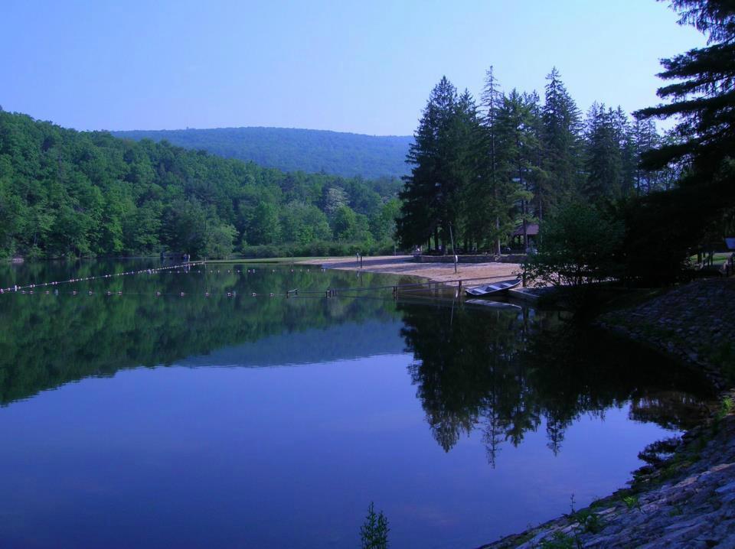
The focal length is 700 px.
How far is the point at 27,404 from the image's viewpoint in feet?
52.7

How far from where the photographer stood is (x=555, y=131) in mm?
61219

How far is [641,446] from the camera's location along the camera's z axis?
12.2 metres

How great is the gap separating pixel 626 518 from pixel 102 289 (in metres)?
42.6

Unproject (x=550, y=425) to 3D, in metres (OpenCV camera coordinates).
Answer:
(3.61, 2.97, 13.84)

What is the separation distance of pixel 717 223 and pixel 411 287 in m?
22.5

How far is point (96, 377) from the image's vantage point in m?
19.4

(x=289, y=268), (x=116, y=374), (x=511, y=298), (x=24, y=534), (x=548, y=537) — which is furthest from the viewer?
(x=289, y=268)

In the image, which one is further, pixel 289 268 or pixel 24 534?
pixel 289 268

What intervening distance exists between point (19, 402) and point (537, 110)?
185 feet

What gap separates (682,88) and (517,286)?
56.8 ft

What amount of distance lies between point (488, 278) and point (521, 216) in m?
11.4

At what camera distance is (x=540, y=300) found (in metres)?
32.0

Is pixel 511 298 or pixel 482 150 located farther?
pixel 482 150

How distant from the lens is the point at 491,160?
52.2m

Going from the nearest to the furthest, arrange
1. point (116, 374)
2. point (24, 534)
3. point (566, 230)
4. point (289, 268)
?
1. point (24, 534)
2. point (116, 374)
3. point (566, 230)
4. point (289, 268)

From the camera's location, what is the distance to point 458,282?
45.8 meters

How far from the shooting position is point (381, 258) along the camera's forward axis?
71625mm

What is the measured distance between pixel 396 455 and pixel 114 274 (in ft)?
171

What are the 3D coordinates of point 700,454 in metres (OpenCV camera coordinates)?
(4.71, 2.55, 9.97)

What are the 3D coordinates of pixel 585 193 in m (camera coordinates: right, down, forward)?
(18.59, -6.89, 60.06)

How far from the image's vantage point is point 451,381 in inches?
697

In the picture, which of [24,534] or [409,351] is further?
[409,351]
